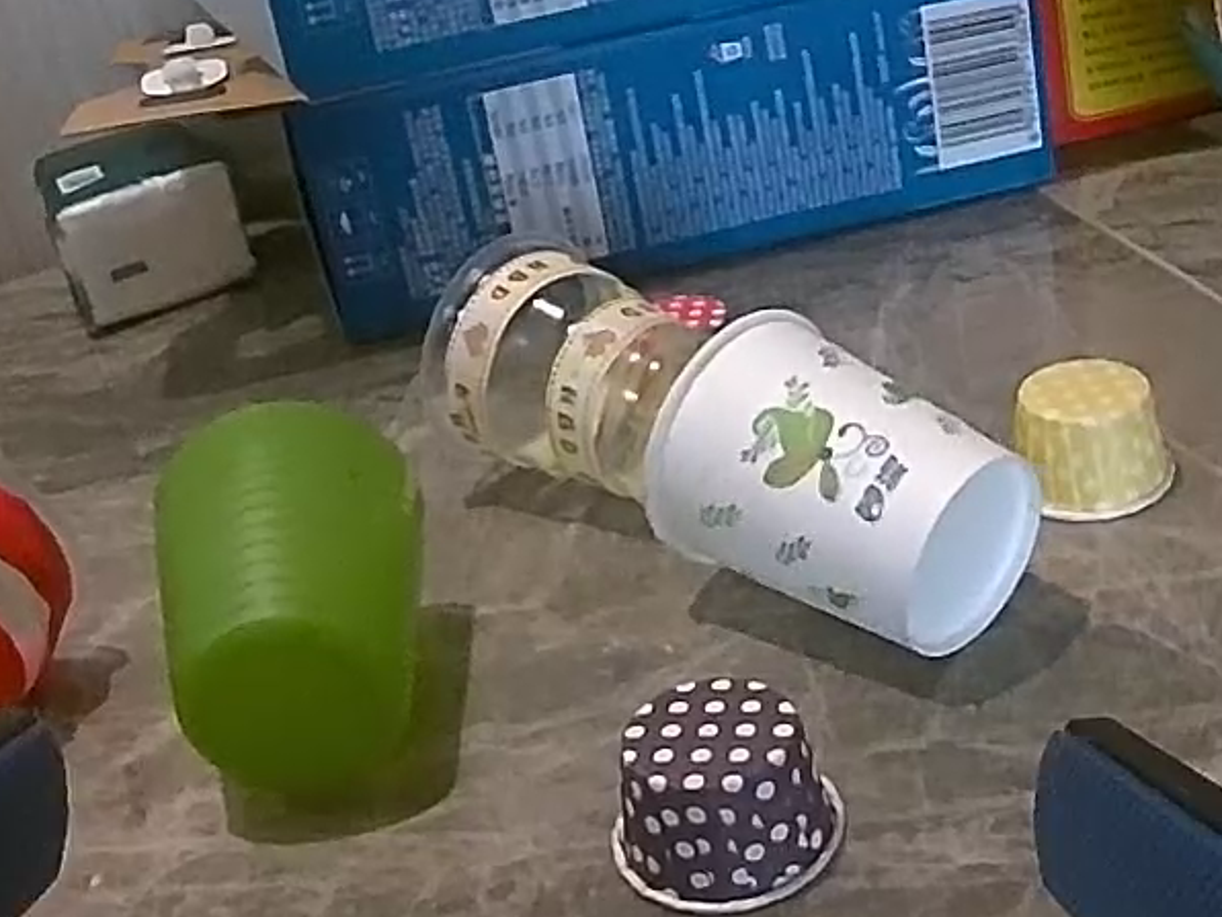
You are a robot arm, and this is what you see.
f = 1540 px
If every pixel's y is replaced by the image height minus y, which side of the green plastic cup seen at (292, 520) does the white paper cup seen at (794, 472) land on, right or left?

Right

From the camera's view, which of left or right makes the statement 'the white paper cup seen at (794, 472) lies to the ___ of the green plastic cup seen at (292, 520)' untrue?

Left

